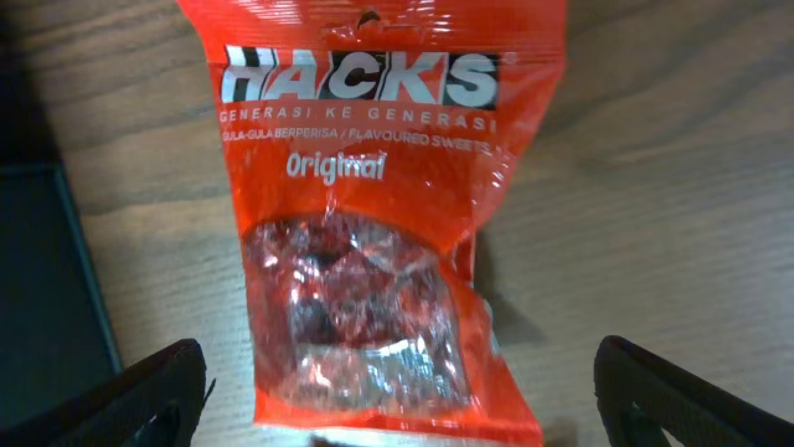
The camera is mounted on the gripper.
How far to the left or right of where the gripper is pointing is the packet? That's 0.007 m to the left.
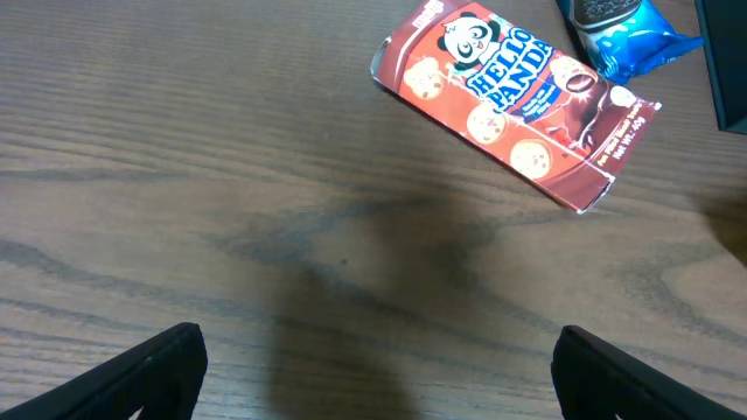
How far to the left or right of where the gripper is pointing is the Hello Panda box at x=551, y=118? That's 0.091 m to the right.
